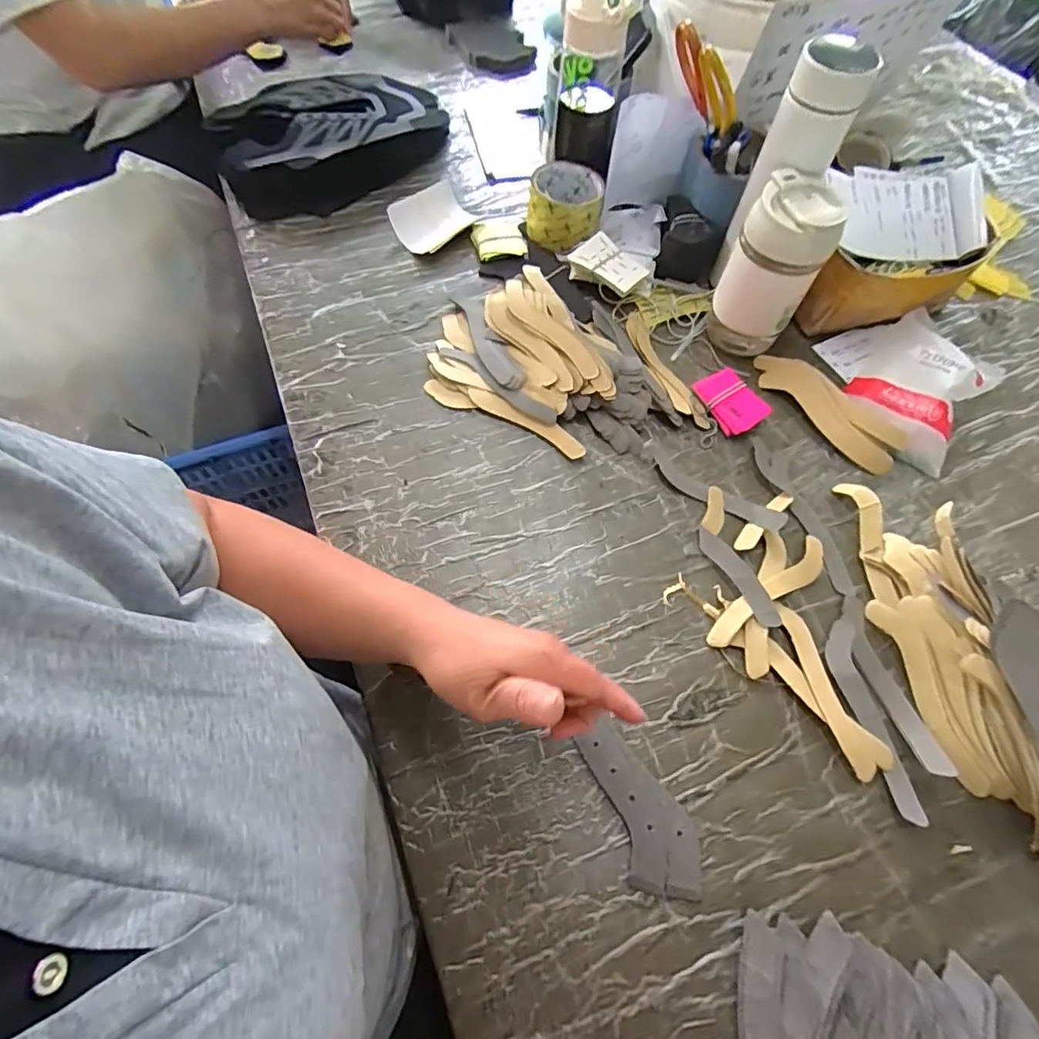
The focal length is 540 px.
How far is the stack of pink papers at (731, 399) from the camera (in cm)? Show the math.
Opposite edges: (712, 373), (753, 429)
Real span ≈ 7.1 cm
Span in pixels = √((753 − 712)² + (429 − 373)²) = 69 px
Distance from the camera = focal length × real span ÷ span in pixels = 540 × 7.1 ÷ 69 = 55.6 cm
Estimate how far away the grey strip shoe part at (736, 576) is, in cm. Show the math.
Opposite edges: (699, 526), (780, 626)
Real span ≈ 11.1 cm
Span in pixels = √((780 − 699)² + (626 − 526)²) = 129 px
Distance from the camera = focal length × real span ÷ span in pixels = 540 × 11.1 ÷ 129 = 46.5 cm
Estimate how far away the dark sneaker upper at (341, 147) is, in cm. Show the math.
Opposite edges: (231, 191), (435, 95)
Real span ≈ 31.0 cm
Span in pixels = √((435 − 231)² + (191 − 95)²) = 225 px
Distance from the camera = focal length × real span ÷ span in pixels = 540 × 31.0 ÷ 225 = 74.4 cm
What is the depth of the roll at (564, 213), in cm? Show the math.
Opposite edges: (563, 161), (563, 254)
Real span ≈ 11.3 cm
Span in pixels = 254 − 161 = 93 px
Distance from the camera = focal length × real span ÷ span in pixels = 540 × 11.3 ÷ 93 = 65.6 cm
